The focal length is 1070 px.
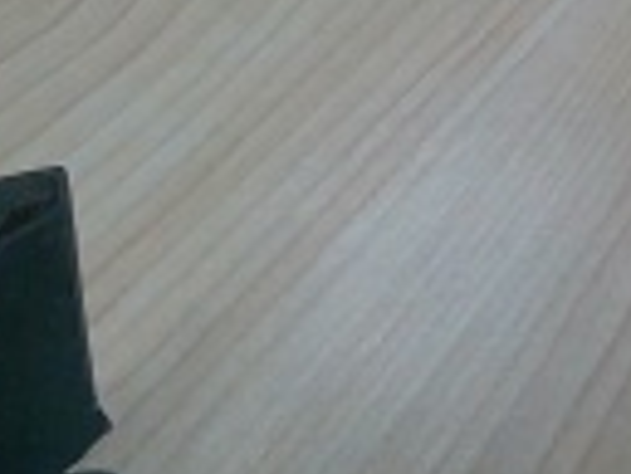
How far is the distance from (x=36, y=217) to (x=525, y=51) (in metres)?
0.112

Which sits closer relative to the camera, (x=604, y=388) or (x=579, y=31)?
(x=604, y=388)

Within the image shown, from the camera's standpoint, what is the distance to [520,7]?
7.23 inches

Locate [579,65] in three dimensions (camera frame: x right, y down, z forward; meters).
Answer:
(0.045, -0.029, 0.173)

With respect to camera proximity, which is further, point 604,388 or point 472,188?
point 472,188

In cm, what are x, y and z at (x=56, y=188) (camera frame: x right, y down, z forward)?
(-2.0, -0.4, 8.8)

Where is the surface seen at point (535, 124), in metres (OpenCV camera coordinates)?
(0.036, -0.018, 0.167)

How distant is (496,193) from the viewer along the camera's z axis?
159mm

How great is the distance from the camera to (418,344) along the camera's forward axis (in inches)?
5.73

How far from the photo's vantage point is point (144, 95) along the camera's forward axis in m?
0.184

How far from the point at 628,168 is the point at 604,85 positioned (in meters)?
0.018

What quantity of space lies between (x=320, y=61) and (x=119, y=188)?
1.56 inches

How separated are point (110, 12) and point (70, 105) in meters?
0.023

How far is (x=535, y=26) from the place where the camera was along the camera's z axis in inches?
7.10

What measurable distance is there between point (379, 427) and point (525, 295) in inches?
1.09

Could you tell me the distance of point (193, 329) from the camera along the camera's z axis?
153 mm

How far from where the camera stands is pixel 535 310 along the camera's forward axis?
0.477 ft

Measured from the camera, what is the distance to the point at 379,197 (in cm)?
16.2

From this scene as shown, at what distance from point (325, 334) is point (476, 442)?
2.7 centimetres

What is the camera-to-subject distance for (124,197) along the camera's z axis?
0.559ft
